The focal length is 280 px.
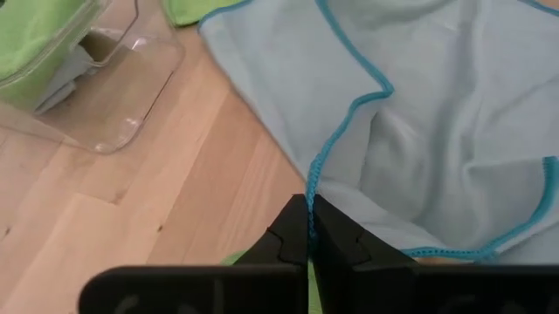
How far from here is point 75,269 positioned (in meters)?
0.217

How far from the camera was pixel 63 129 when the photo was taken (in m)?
0.279

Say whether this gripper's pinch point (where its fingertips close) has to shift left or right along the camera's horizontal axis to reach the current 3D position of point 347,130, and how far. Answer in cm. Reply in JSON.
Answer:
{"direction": "right", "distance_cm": 4.1}

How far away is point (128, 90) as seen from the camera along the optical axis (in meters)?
0.290

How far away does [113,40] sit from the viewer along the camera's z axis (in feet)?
1.074

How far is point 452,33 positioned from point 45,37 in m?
0.374

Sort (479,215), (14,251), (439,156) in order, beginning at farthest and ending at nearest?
(14,251), (439,156), (479,215)

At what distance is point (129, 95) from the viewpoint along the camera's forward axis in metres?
0.286

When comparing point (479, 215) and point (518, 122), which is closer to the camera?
point (479, 215)

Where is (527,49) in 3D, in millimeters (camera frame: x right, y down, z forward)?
(216, -97, 246)

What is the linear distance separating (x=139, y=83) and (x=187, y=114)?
74 mm

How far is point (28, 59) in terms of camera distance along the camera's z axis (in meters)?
0.246

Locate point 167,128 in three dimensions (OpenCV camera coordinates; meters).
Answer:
(-0.107, -0.029, 0.263)

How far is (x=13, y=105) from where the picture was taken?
0.793ft

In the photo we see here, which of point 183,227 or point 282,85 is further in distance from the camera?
point 282,85

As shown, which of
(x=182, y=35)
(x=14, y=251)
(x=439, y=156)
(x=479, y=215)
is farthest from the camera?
(x=182, y=35)

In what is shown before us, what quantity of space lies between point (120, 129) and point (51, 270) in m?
0.129

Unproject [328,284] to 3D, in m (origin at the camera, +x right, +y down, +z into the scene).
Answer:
(0.013, 0.034, 0.076)

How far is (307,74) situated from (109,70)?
0.715 feet

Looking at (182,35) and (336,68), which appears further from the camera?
(182,35)

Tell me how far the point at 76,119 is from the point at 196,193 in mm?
162

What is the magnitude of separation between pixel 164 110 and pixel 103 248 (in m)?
0.131

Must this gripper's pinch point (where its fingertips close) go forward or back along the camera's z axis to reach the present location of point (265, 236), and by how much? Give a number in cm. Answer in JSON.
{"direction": "back", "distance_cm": 3.9}

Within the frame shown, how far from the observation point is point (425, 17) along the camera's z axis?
0.273 metres

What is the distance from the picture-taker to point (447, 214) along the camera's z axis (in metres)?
0.187

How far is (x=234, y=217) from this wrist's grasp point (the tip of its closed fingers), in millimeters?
121

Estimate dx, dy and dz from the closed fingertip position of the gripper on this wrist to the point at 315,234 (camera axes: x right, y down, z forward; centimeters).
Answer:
(0.0, 0.4, -2.3)
